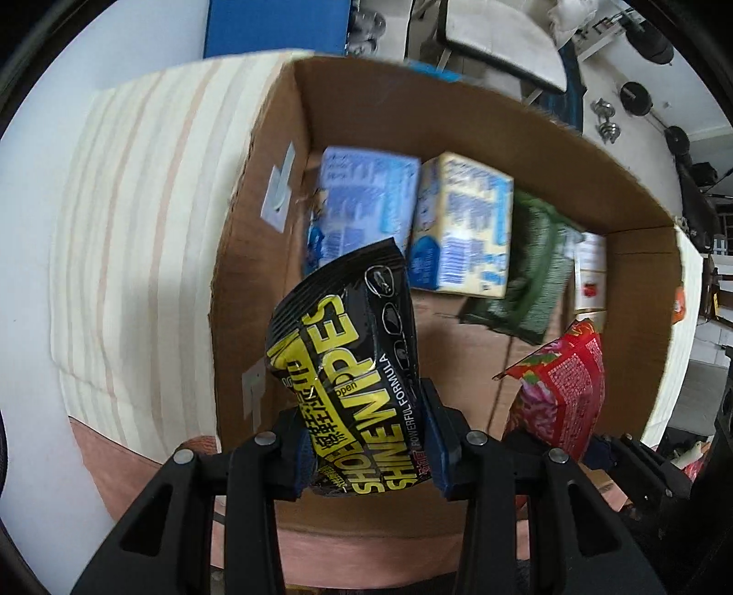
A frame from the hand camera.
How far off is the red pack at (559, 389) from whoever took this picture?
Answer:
about 3.2 in
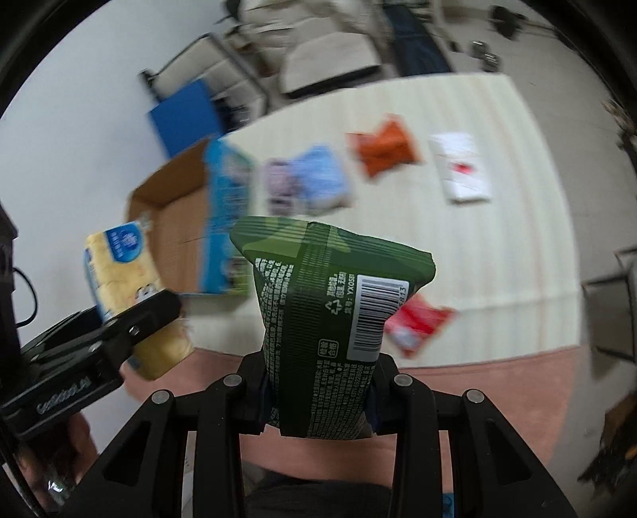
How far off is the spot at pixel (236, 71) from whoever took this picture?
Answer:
about 24.6 in
